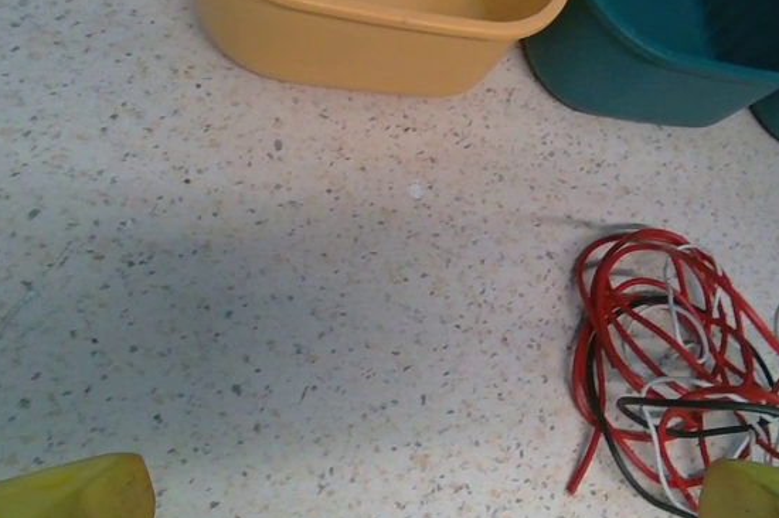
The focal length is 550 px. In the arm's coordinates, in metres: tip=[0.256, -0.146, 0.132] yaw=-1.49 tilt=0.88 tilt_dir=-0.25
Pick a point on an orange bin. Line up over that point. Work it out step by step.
Orange bin: at (408, 20)
Going straight down, the gripper lands at: (304, 484)
Gap right in the image: about 0.014 m
Gap up in the image: about 0.157 m
Image right, in the arm's axes = (cos(yaw), sin(yaw)) = (cos(-1.49), sin(-1.49)) = (0.081, -0.997)
Image up, in the arm's axes = (-sin(yaw), cos(yaw)) = (0.997, 0.081)
Move = gap right * image right + gap up * image up = 0.014 * (0.081, -0.997) + 0.157 * (0.997, 0.081) = (0.158, -0.001) m
New position = tip + move = (0.256, -0.146) + (0.158, -0.001) = (0.414, -0.147) m
Distance to move = sqrt(0.158^2 + (-0.001)^2) = 0.158 m
Lined up before moving (within 0.02 m)? 0.158 >= 0.02, so no
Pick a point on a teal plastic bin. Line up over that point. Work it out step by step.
Teal plastic bin: at (669, 34)
Going straight down, the gripper lands at: (304, 484)
Gap right in the image: about 0.206 m
Gap up in the image: about 0.269 m
Image right, in the arm's axes = (cos(yaw), sin(yaw)) = (cos(-1.49), sin(-1.49)) = (0.081, -0.997)
Image up, in the arm's axes = (-sin(yaw), cos(yaw)) = (0.997, 0.081)
Move = gap right * image right + gap up * image up = 0.206 * (0.081, -0.997) + 0.269 * (0.997, 0.081) = (0.285, -0.184) m
New position = tip + move = (0.256, -0.146) + (0.285, -0.184) = (0.541, -0.330) m
Distance to move = sqrt(0.285^2 + (-0.184)^2) = 0.339 m
Lined up before moving (within 0.02 m)? 0.339 >= 0.02, so no
